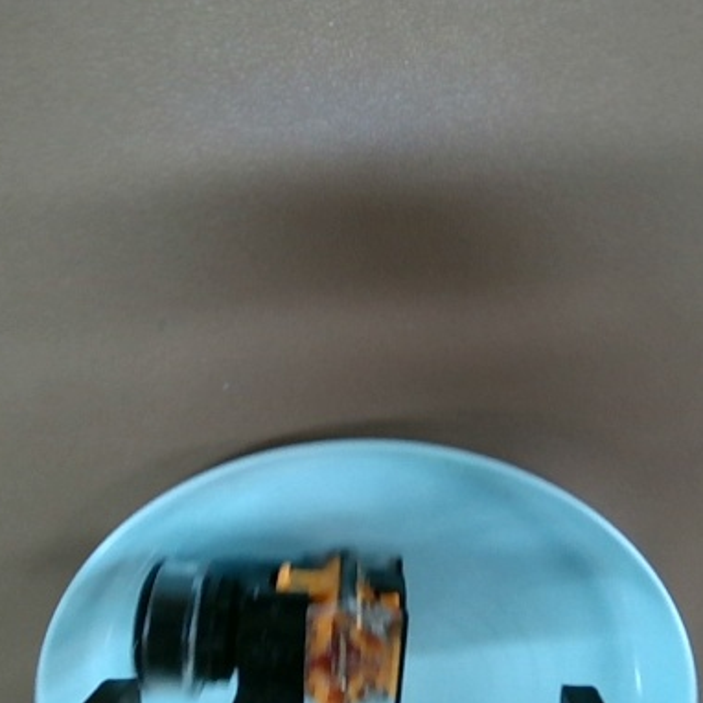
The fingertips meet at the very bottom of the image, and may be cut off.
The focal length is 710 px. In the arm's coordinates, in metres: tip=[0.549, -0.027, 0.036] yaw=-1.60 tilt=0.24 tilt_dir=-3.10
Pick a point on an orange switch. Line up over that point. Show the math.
Orange switch: at (295, 635)
Going straight down, the gripper lands at: (359, 657)
Gap right in the picture ≈ -0.015 m
Gap up in the picture ≈ 0.007 m
Picture right, in the arm's axes = (cos(yaw), sin(yaw)) = (cos(-1.60), sin(-1.60)) = (-0.029, -1.000)
Picture up, in the arm's axes = (-sin(yaw), cos(yaw)) = (1.000, -0.029)
Move = gap right × picture right + gap up × picture up = -0.015 × (-0.029, -1.000) + 0.007 × (1.000, -0.029) = (0.007, 0.015) m
Goal = tip + move = (0.549, -0.027) + (0.007, 0.015) = (0.556, -0.012) m
Distance to move = √(0.007² + 0.015²) = 0.017 m
Already lined up (within 0.02 m)? 0.017 < 0.02, so yes
